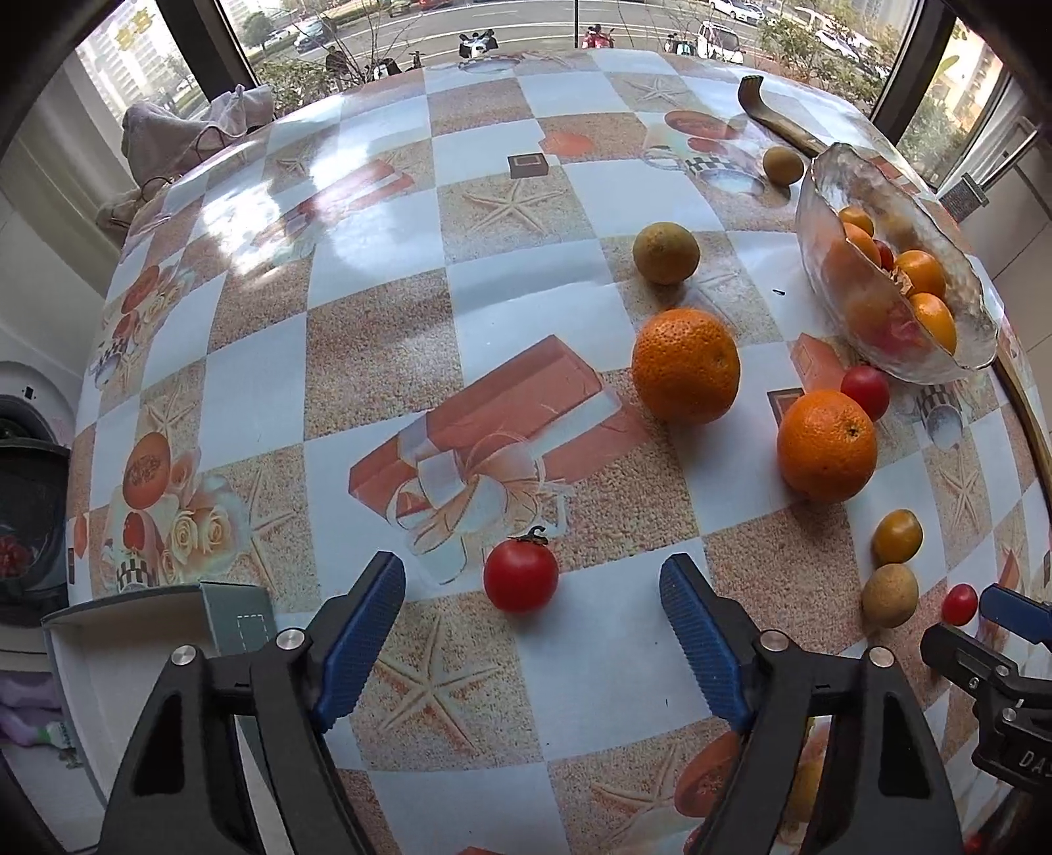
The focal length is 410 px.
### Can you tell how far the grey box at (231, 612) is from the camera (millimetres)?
98

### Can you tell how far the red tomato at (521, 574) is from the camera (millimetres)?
106

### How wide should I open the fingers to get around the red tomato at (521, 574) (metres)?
0.022

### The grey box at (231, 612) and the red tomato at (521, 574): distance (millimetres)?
97

